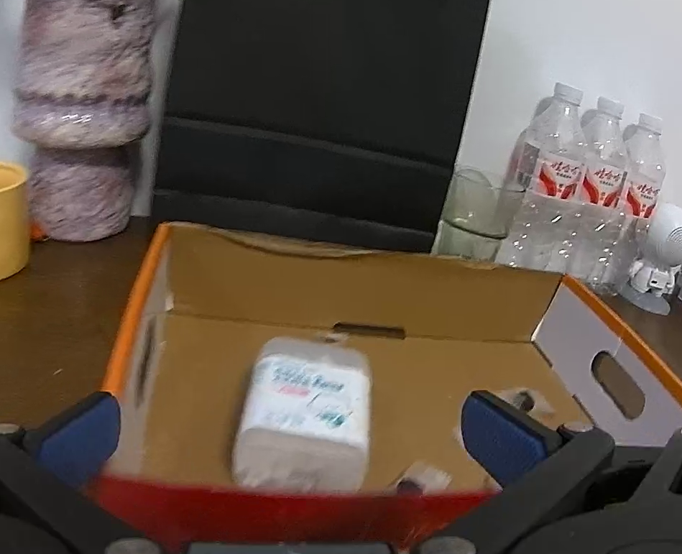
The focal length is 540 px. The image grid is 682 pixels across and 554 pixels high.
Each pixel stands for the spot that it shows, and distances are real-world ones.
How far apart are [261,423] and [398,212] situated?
275mm

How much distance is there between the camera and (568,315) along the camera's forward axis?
0.423m

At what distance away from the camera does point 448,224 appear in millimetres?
557

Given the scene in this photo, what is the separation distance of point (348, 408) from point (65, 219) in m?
0.335

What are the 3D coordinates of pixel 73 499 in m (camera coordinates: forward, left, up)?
(0.067, 0.038, -0.033)

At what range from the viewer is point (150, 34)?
423 millimetres

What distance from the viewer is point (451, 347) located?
432mm

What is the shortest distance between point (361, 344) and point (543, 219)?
0.290 meters

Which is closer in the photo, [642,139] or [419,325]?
[419,325]

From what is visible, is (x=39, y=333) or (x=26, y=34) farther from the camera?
(x=26, y=34)

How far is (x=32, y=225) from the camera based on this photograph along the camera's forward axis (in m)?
0.440

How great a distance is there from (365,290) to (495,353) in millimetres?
127

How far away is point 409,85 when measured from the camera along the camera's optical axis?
429 mm

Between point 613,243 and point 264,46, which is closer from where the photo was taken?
point 264,46

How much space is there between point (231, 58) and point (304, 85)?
2.53 inches

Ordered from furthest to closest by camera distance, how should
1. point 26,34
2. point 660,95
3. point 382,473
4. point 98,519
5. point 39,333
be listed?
1. point 660,95
2. point 26,34
3. point 39,333
4. point 382,473
5. point 98,519

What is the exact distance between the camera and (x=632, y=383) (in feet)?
1.114

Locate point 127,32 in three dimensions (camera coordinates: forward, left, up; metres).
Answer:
(0.392, 0.176, 0.206)

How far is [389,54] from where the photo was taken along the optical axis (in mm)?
419

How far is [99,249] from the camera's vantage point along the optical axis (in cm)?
45.8

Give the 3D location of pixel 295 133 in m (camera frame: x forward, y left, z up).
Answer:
(0.440, 0.037, 0.121)

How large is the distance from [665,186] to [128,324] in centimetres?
68.0

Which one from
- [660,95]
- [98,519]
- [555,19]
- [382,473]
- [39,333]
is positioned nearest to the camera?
[98,519]
